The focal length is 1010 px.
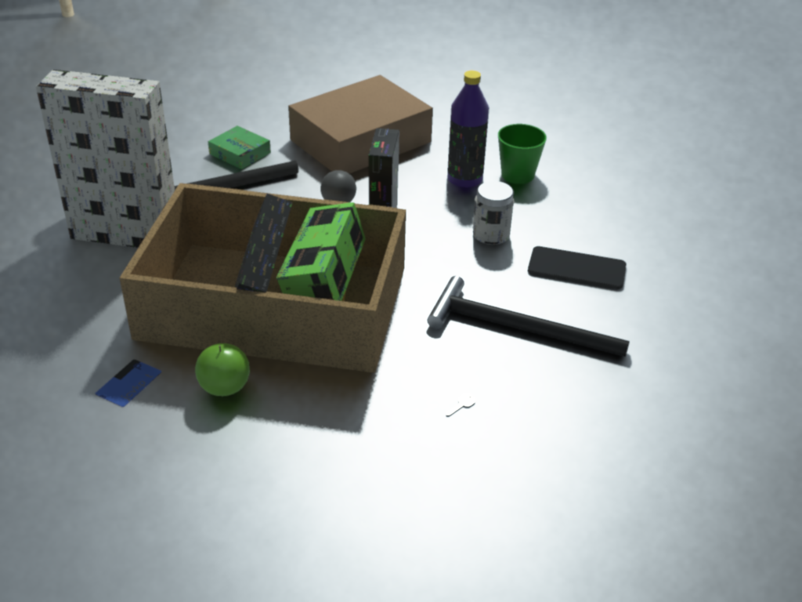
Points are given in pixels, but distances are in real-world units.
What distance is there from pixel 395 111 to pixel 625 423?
823 millimetres

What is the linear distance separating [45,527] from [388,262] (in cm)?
59.9

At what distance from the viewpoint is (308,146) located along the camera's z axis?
197.2 cm

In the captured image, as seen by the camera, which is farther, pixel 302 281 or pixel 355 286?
pixel 355 286

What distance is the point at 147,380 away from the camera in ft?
4.862

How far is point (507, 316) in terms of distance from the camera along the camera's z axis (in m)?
1.579

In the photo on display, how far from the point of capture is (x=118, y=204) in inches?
66.19

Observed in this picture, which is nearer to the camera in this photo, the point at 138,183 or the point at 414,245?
the point at 138,183

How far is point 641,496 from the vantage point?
4.376ft

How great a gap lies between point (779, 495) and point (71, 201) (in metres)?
1.187

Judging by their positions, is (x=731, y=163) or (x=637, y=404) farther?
(x=731, y=163)

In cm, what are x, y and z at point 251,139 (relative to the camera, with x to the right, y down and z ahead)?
(-28.9, -31.3, 196.5)

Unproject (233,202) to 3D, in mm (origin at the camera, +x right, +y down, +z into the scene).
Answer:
(-275, -162, 1666)

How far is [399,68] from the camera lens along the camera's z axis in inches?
89.56

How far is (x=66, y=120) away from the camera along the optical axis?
1594 mm

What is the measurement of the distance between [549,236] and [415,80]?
0.625m

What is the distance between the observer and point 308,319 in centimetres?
146.2
